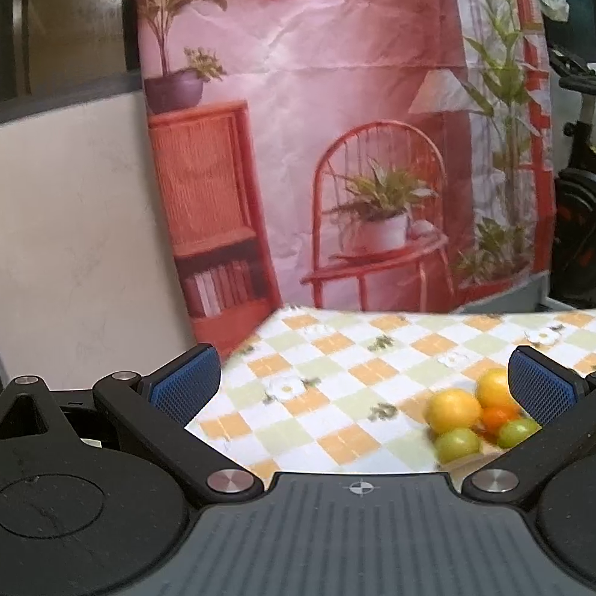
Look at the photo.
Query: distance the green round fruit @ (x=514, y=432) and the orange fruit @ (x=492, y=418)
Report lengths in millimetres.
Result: 49 millimeters
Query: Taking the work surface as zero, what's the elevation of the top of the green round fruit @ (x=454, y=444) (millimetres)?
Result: 38 millimeters
